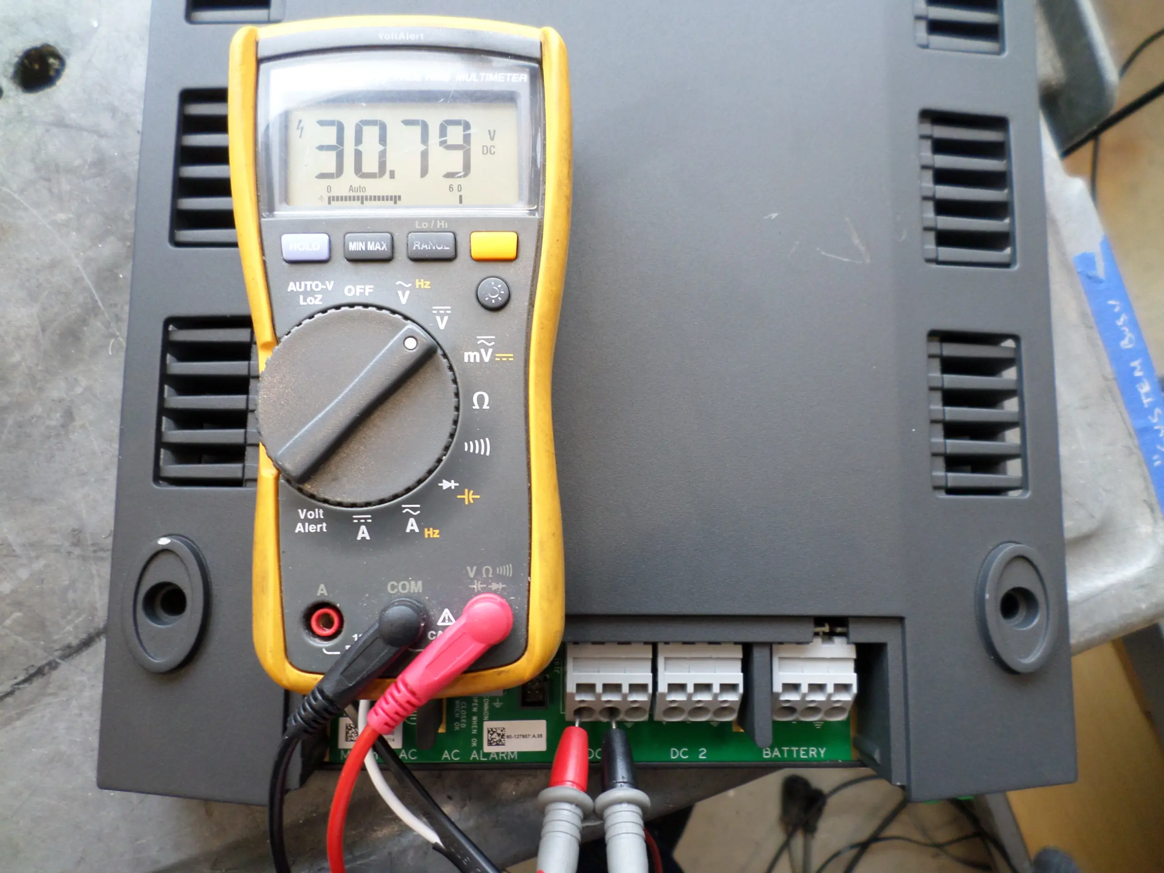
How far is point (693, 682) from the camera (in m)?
0.24
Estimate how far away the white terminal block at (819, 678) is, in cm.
25.3
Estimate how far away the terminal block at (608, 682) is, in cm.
25.0
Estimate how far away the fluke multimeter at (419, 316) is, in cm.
21.7
